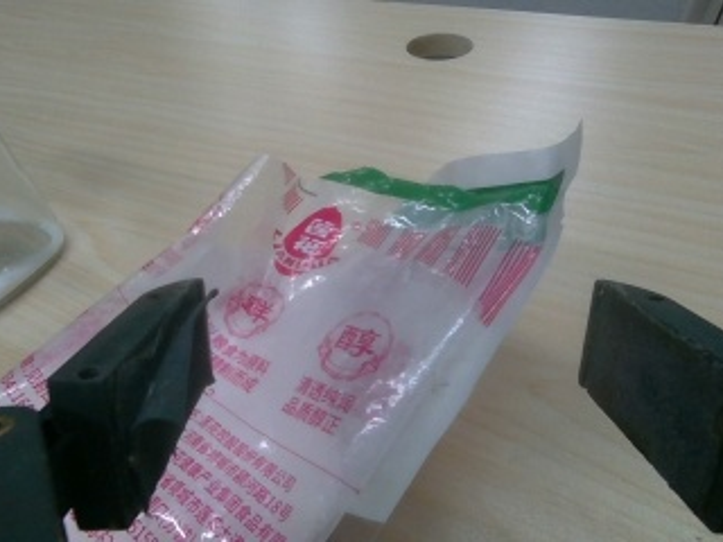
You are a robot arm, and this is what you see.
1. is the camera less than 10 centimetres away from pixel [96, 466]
Yes
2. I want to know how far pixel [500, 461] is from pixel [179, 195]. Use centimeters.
20.6 centimetres
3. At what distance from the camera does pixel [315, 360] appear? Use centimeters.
12.8 centimetres
